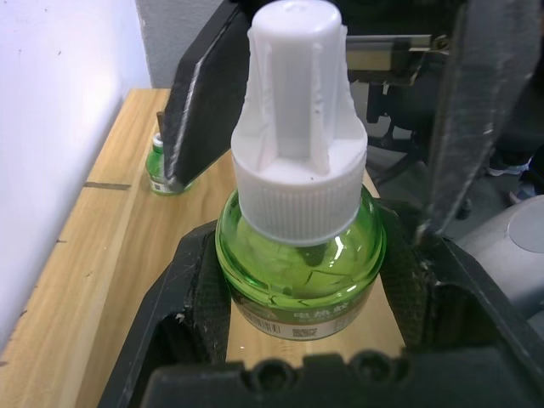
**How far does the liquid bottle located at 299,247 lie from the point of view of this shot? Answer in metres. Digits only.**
0.069

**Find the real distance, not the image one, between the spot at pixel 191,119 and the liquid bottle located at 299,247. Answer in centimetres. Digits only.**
3.7

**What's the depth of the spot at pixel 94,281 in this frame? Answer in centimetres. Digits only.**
26.6

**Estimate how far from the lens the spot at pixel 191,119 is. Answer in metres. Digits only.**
0.074

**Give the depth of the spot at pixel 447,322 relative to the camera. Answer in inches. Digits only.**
2.6

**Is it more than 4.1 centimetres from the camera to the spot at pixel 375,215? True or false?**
True.

